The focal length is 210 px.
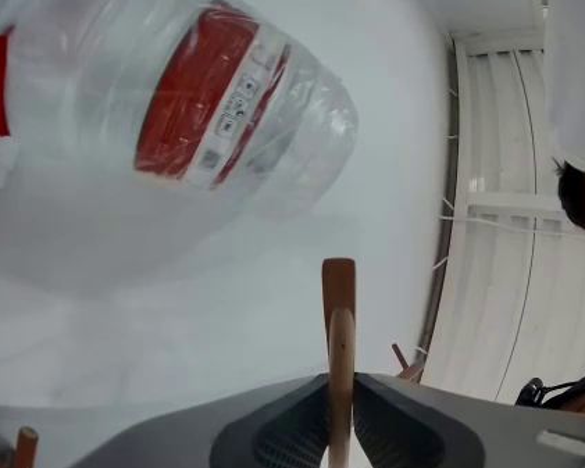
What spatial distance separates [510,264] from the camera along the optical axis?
994 millimetres

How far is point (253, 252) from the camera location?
0.470 meters

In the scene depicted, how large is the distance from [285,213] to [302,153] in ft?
0.358

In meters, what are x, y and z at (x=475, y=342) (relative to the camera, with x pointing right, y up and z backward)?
(1.329, -0.768, -1.022)

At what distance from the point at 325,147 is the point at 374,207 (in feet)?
1.837

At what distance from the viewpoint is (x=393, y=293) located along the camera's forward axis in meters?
0.905

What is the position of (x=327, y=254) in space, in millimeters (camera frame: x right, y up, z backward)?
(101, -60, -610)

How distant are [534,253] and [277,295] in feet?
5.772

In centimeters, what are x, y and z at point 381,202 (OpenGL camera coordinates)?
(34.9, 13.8, -79.5)

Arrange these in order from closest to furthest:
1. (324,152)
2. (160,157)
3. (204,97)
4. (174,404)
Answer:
(204,97) < (160,157) < (324,152) < (174,404)

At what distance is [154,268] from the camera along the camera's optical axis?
0.350 m

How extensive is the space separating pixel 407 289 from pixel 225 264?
3.288ft

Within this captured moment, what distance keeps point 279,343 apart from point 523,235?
178.8 centimetres

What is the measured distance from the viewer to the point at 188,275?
0.386 meters

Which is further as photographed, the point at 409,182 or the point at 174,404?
the point at 409,182

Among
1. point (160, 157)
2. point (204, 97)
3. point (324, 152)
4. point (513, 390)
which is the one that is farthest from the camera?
point (513, 390)

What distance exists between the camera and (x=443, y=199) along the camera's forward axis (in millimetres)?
1393

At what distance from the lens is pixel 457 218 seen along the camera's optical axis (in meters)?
1.267

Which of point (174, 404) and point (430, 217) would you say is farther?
point (430, 217)

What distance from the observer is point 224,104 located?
190 millimetres

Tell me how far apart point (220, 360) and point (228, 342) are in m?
0.045

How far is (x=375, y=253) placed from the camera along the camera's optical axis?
780 millimetres

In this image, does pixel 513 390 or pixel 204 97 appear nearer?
pixel 204 97
